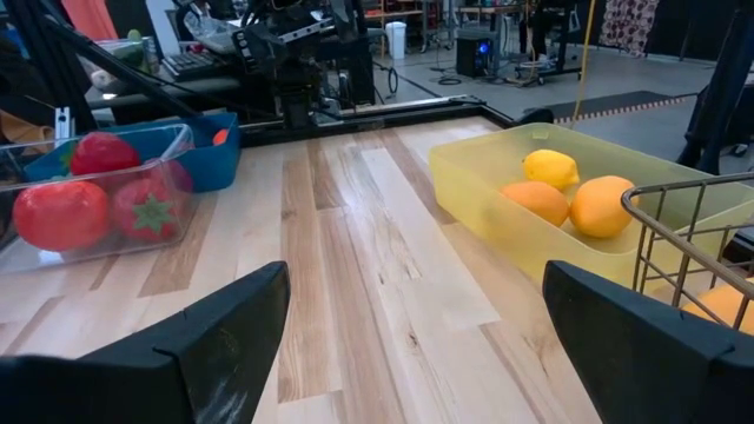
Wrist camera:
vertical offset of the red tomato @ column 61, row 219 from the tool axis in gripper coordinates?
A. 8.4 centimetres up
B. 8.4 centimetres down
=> B.
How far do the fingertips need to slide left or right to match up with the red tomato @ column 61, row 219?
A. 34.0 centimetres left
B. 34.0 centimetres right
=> A.
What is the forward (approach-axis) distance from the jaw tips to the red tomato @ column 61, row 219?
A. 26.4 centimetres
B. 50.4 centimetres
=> A.
